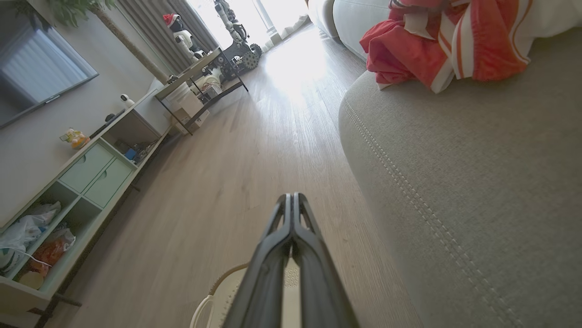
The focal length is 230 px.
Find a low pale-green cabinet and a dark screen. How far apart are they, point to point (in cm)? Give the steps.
Low pale-green cabinet: pixel (81, 181), depth ≈ 138.5 cm
Dark screen: pixel (36, 77), depth ≈ 170.1 cm
Difference across the image ≈ 107.1 cm
Depth difference = 170.1 - 138.5 = 31.6 cm
Distance = sqrt(difference across the image^2 + depth difference^2) = sqrt(107.1^2 + 31.6^2) = 111.7 cm
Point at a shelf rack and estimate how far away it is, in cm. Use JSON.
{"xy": [204, 91], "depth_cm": 275.9}
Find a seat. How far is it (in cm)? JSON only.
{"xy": [478, 181], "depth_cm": 18.3}
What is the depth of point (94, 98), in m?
2.119
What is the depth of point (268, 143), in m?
1.255
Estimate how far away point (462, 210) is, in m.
0.185
